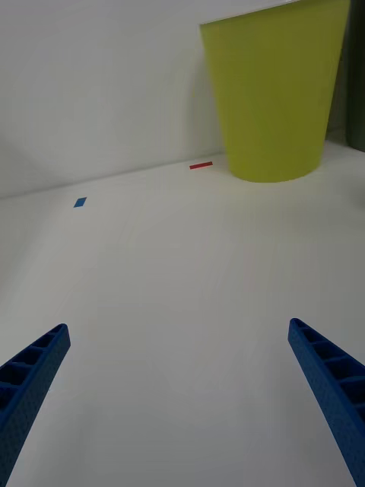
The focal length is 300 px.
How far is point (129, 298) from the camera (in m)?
0.329
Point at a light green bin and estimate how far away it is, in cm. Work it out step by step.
Location: (272, 91)
Edges: (273, 6), (304, 175)
Apparent size = sqrt((304 - 273)^2 + (175 - 6)^2) = 172 px
Physical size: about 23.3 cm
Distance = focal length * physical size / apparent size = 300 * 23.3 / 172 = 40.6 cm
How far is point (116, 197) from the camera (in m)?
0.558
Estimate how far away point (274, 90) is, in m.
0.395
